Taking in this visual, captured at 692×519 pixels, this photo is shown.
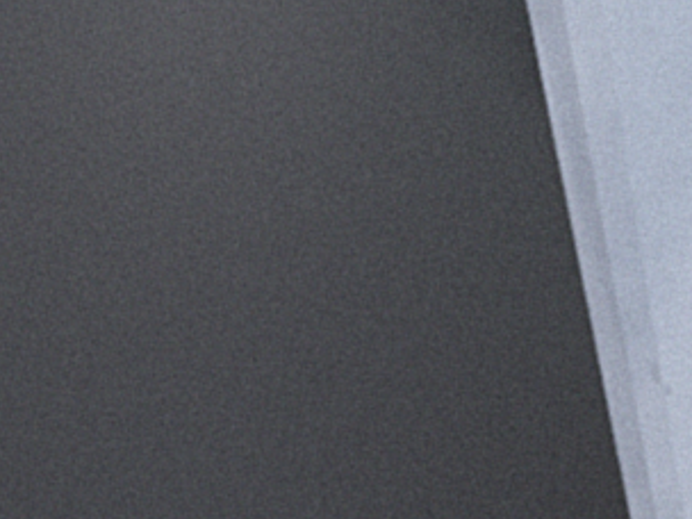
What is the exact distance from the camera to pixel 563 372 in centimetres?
123.0

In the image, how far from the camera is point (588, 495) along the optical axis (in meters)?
1.346

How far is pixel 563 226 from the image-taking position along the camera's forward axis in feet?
3.671

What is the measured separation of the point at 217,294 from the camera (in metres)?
1.132

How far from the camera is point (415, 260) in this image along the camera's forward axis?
1.128 m

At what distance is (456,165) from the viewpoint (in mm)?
1068
